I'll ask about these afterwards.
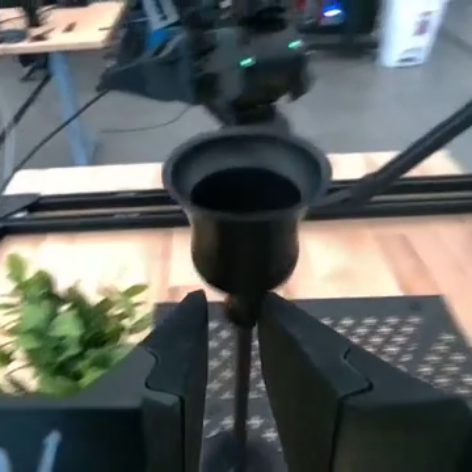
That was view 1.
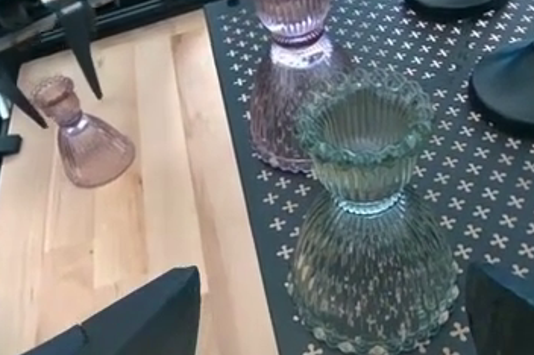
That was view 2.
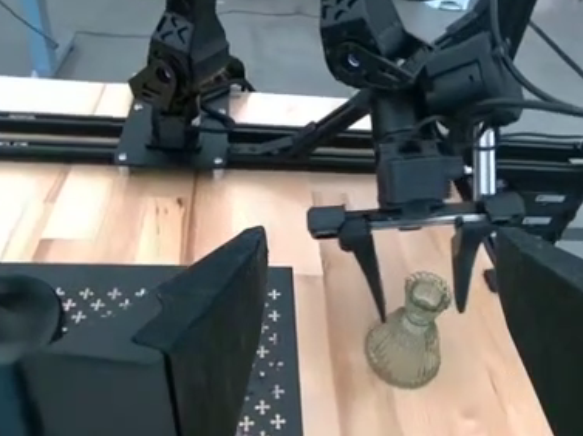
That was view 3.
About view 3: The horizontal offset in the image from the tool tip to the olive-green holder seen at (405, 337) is 2 in to the right.
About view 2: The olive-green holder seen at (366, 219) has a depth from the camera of 6 in.
